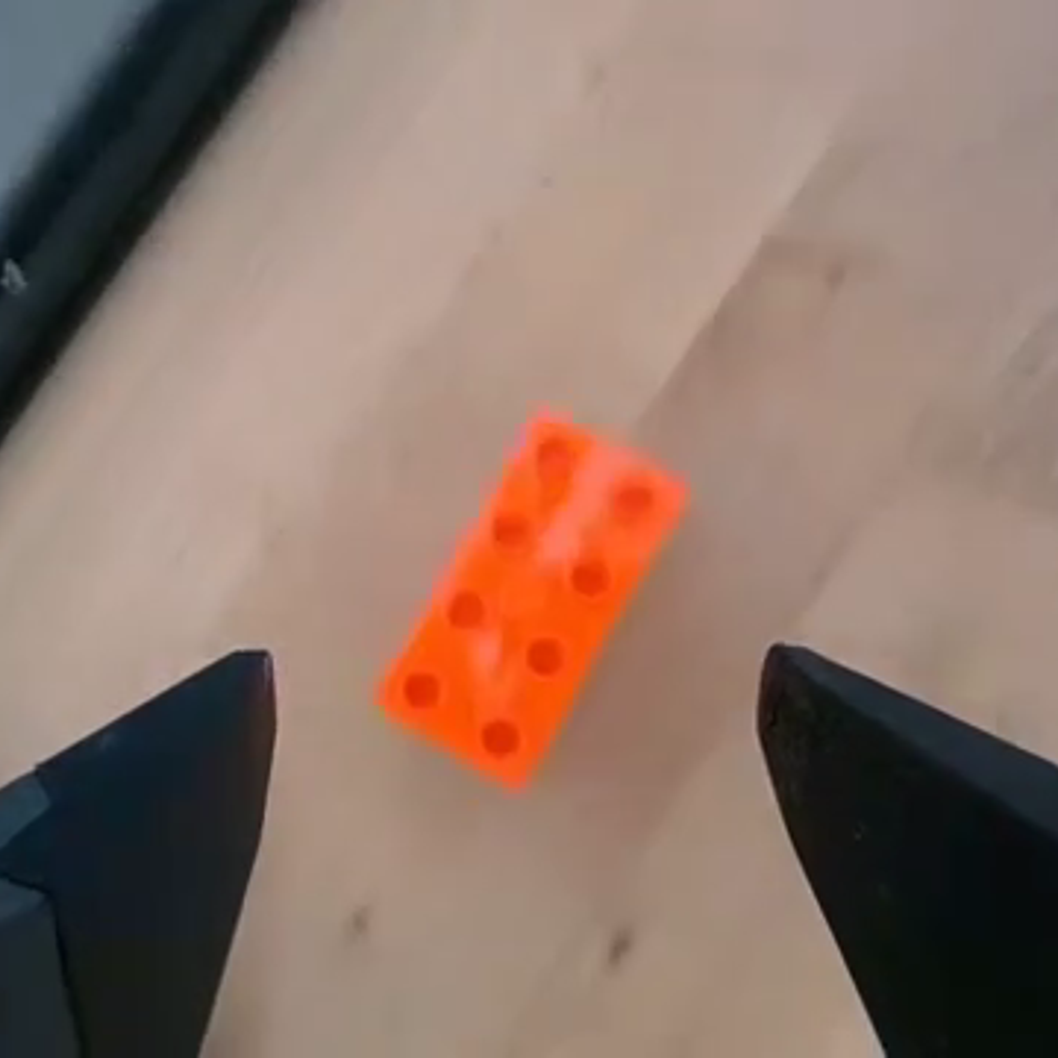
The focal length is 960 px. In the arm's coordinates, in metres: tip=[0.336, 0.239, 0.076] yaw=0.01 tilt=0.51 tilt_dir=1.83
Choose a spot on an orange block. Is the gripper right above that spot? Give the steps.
Orange block: pixel (536, 598)
Spot straight below the gripper: (544, 694)
Error right in the picture ≈ -0.001 m
Error up in the picture ≈ 0.017 m
Picture right, in the arm's axes = (cos(yaw), sin(yaw)) = (cos(0.01), sin(0.01)) = (1.000, 0.010)
Picture up, in the arm's axes = (-sin(yaw), cos(yaw)) = (-0.010, 1.000)
Move = error right × picture right + error up × picture up = -0.001 × (1.000, 0.010) + 0.017 × (-0.010, 1.000) = (-0.001, 0.017) m
New position = tip + move = (0.336, 0.239) + (-0.001, 0.017) = (0.335, 0.256) m
Distance to move = √((-0.001)² + 0.017²) = 0.017 m
Lined up (within 0.02 m)? 0.017 < 0.02, so yes
